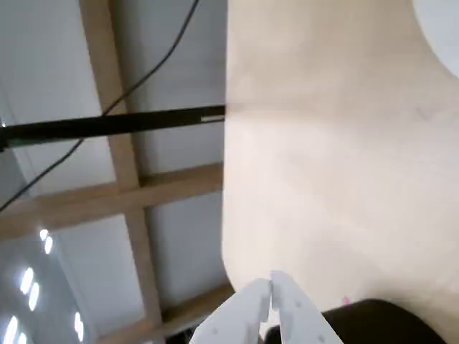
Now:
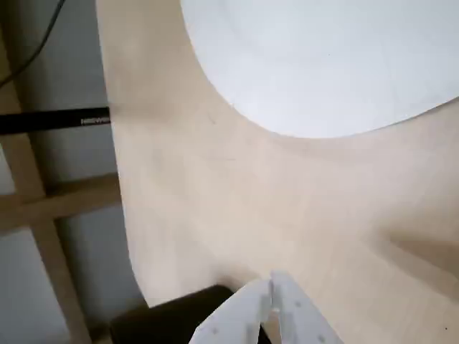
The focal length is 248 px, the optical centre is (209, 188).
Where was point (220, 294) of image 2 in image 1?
[387, 311]
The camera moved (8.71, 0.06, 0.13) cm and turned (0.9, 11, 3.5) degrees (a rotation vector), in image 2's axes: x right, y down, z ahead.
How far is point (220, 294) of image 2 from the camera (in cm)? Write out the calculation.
Match in image 1: (387, 311)
Lens distortion: small
With the camera's turn undone = (387, 311) rotated by (-0.9, -11, -3.5) degrees = (330, 294)
Shift in x = 330 - 220 = 110 px
Pixels from centre = 330 - 209 = 121 px
Depth = (focal length * move right - pixels from centre * move ahead) / shift = (248 * 8.71 - 121 * 0.13) / 110 = (2160.08 - 15.73) / 110 = 2144.35 / 110 = 19.5 cm
